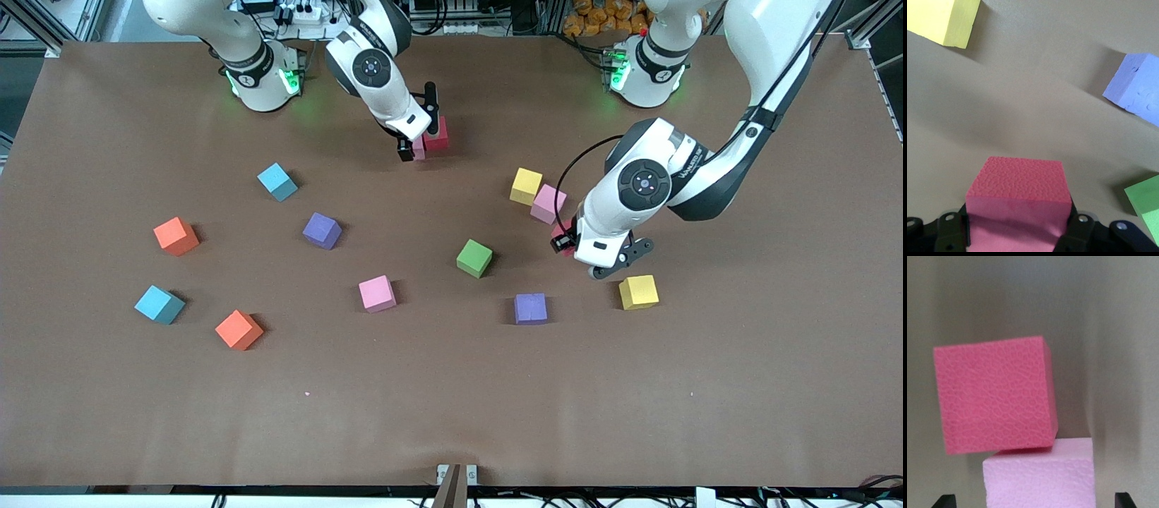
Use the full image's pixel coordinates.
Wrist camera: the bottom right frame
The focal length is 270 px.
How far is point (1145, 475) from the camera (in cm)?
19.3
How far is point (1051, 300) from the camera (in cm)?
20.6
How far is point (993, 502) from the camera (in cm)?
14.5
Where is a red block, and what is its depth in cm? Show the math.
Pixel: (996, 394)
Endpoints: (990, 342), (1001, 450)
Size in the image = √((1001 − 990)² + (450 − 342)²) = 109 px
True size ≈ 5.9 cm
Depth = focal length × true size ÷ size in the image = 270 × 5.9 ÷ 109 = 14.6 cm
